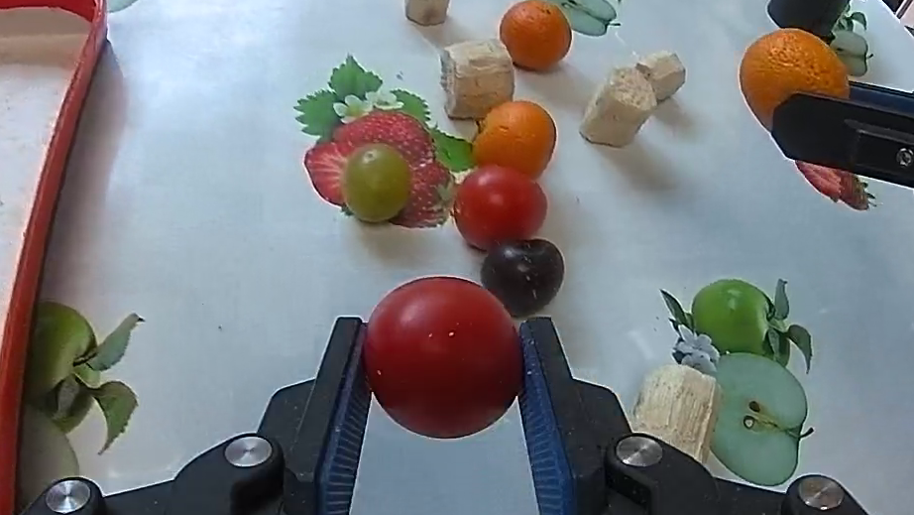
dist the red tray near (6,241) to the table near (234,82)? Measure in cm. 12.0
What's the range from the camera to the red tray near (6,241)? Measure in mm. 178
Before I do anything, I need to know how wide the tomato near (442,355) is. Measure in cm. 2.9
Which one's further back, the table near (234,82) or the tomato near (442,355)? table
